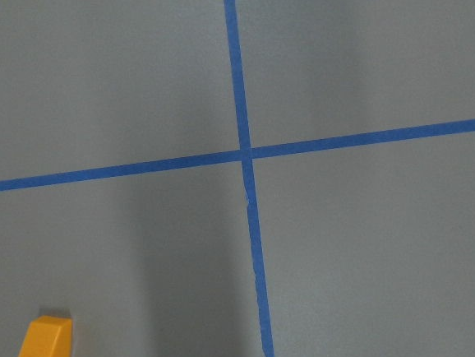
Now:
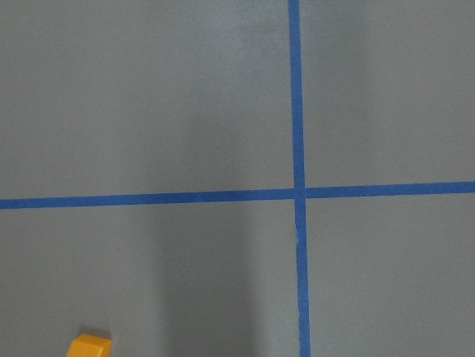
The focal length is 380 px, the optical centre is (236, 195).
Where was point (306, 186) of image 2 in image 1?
[252, 146]
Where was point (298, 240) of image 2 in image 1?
[248, 202]
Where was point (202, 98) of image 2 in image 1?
[140, 65]
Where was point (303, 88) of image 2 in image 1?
[241, 46]
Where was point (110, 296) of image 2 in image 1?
[66, 275]
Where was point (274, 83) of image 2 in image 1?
[210, 43]
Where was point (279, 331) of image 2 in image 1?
[237, 294]
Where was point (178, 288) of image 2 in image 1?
[133, 261]
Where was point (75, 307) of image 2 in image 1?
[32, 289]
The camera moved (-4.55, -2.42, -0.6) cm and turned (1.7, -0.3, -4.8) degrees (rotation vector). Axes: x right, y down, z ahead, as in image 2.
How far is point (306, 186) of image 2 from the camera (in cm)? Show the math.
Match in image 1: (252, 146)
Lens distortion: small
With the camera's turn undone = (252, 146) rotated by (-1.7, 0.3, 4.8) degrees = (257, 159)
Disparity in x = 257 - 306 = -49 px
Pixels from centre = 257 - 236 = 21 px
Depth = (focal length * move right - pixels from centre * move ahead) / disparity = (380 * (-4.55) - 21 * (-0.6)) / (-49) = (-1729 - (-12.6)) / (-49) = -1716.4 / (-49) = 35.0 cm
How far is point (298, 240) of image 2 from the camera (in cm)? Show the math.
Match in image 1: (248, 202)
Lens distortion: small
With the camera's turn undone = (248, 202) rotated by (-1.7, 0.3, 4.8) degrees = (249, 214)
Disparity in x = 249 - 298 = -49 px
Pixels from centre = 249 - 236 = 13 px
Depth = (focal length * move right - pixels from centre * move ahead) / disparity = (380 * (-4.55) - 13 * (-0.6)) / (-49) = (-1729 - (-7.8)) / (-49) = -1721.2 / (-49) = 35.1 cm
